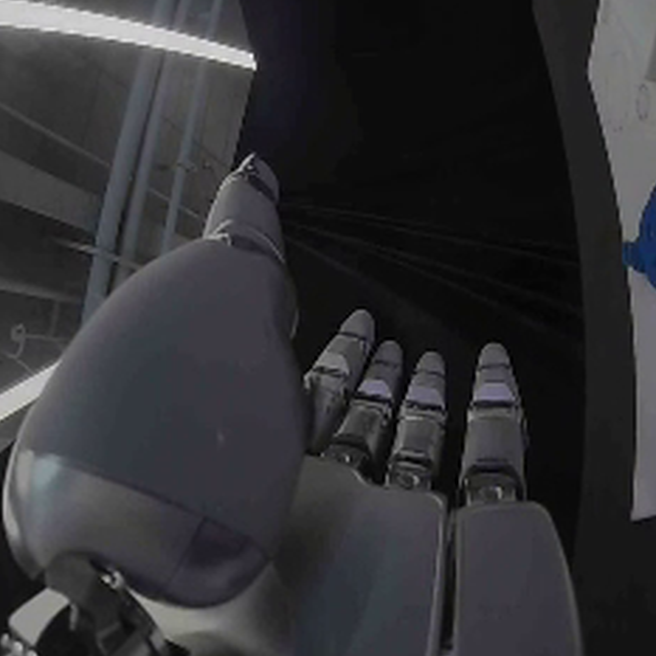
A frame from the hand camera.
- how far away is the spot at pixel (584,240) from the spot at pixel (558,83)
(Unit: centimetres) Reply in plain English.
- The direct distance between the spot at pixel (558,83) and the spot at pixel (584,240) works out to 21 cm.
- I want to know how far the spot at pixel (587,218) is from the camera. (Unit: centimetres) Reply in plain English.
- The distance between the lens and the spot at pixel (587,218) is 39 cm.
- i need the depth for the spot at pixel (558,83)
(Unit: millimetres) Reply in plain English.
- The camera is separated from the spot at pixel (558,83) by 460 mm.
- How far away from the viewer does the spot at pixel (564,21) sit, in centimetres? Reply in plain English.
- The distance between the lens and the spot at pixel (564,21) is 40 cm.
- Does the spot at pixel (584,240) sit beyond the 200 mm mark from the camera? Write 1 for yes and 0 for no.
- 1
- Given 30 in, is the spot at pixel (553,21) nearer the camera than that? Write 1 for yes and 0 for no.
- 1
